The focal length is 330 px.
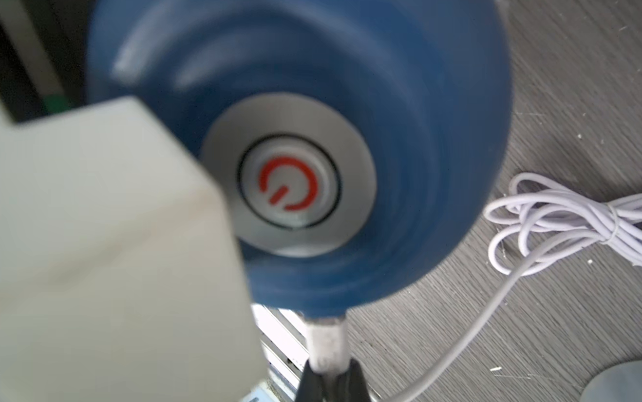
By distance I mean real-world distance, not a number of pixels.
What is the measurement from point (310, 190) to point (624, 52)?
0.19 meters

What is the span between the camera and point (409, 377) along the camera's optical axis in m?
0.27

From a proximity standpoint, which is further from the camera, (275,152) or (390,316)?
(390,316)

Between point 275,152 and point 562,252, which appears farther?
point 562,252

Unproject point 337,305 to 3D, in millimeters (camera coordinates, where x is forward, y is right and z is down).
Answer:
(72, 4, 21)

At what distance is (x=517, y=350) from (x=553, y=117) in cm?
15.1

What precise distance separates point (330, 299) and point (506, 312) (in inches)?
7.84

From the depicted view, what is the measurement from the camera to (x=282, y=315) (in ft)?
0.93

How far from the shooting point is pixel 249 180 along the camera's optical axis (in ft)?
0.20

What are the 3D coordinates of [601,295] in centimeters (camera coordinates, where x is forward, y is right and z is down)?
(19.3, 17.4, 5.4)

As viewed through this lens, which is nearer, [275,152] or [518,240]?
[275,152]

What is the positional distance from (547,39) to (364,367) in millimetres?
251

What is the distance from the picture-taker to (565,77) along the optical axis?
161 mm

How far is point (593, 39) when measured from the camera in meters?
0.15

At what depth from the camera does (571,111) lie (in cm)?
16.5

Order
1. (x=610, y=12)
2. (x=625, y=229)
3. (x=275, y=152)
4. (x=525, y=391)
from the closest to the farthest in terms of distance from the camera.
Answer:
(x=275, y=152)
(x=610, y=12)
(x=625, y=229)
(x=525, y=391)

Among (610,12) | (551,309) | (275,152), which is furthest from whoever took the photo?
(551,309)

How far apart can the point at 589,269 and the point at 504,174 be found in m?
0.08

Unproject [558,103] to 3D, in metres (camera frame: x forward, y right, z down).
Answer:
(0.166, 0.129, -0.049)

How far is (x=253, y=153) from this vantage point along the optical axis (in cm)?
5.9

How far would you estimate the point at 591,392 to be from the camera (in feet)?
0.70

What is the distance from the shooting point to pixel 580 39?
153 millimetres

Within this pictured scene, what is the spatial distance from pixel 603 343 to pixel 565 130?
0.14 m
